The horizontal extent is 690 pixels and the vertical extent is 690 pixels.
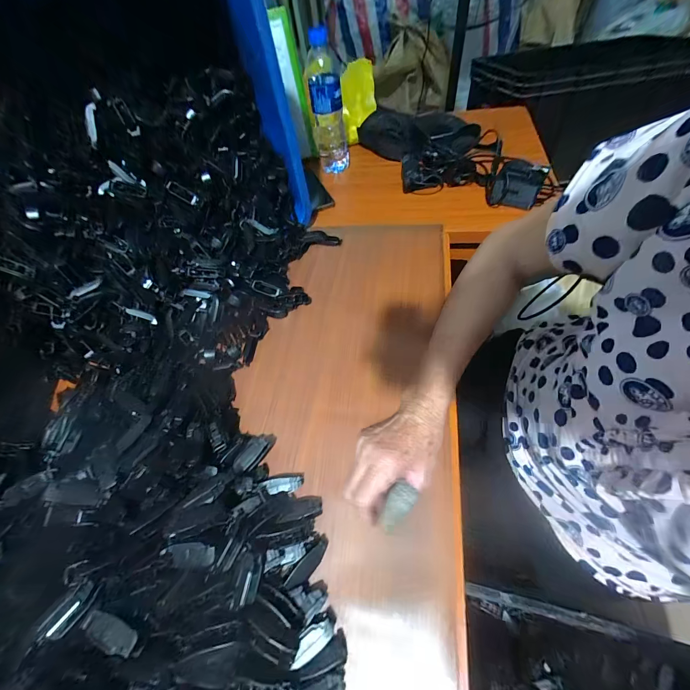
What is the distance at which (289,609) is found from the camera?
0.866ft

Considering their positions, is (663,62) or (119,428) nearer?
(119,428)

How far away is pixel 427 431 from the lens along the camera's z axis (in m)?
0.306

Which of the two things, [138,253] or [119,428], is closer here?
[119,428]

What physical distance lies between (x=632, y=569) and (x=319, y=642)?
0.352 metres

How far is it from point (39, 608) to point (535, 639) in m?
0.766

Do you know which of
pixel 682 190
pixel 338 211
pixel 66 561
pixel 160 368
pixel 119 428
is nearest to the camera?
pixel 682 190

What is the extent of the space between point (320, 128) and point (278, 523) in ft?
2.377

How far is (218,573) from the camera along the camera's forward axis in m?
0.260

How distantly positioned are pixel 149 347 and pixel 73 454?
0.168 meters

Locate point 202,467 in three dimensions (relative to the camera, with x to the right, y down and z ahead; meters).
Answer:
(-0.147, 0.127, 0.314)

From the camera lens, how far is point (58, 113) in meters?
0.455

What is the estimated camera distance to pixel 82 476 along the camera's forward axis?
0.303 m

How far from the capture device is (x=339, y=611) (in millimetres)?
280

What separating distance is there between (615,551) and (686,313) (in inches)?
11.77

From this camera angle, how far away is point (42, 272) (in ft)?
1.435

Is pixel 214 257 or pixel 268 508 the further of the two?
pixel 214 257

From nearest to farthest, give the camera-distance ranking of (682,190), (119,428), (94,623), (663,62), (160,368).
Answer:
(682,190) < (94,623) < (119,428) < (160,368) < (663,62)

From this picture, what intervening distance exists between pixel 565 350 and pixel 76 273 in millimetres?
715

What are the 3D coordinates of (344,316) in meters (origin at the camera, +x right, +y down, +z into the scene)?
(0.000, -0.044, 0.470)

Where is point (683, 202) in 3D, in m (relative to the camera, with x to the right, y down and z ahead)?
(0.216, -0.091, 0.193)

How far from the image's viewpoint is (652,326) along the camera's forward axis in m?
0.228

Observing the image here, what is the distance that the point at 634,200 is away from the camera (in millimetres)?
220
